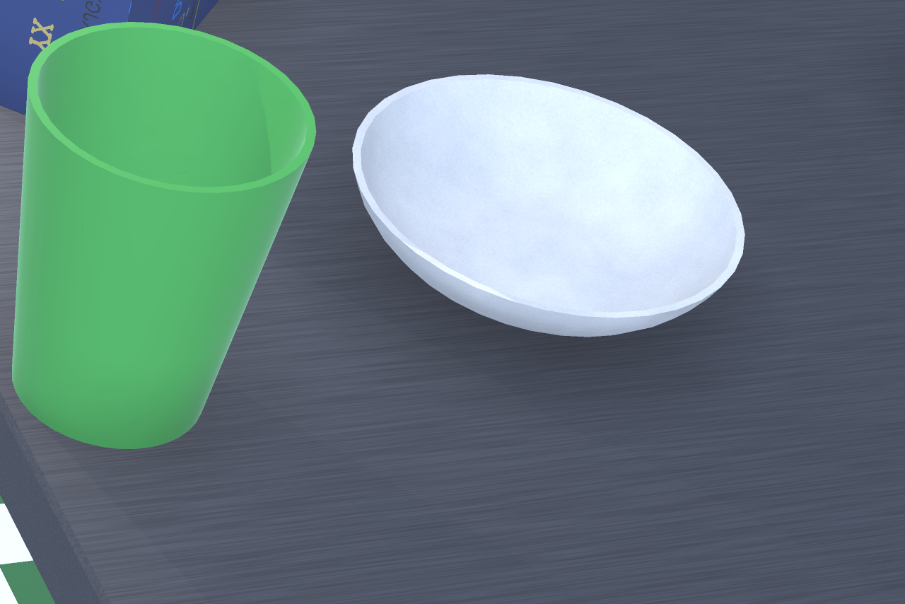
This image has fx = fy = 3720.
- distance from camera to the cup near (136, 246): 3.7 feet.
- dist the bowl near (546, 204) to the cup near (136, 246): 0.9 feet.
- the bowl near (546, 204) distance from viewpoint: 4.5 feet.
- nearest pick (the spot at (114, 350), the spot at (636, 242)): The spot at (114, 350).
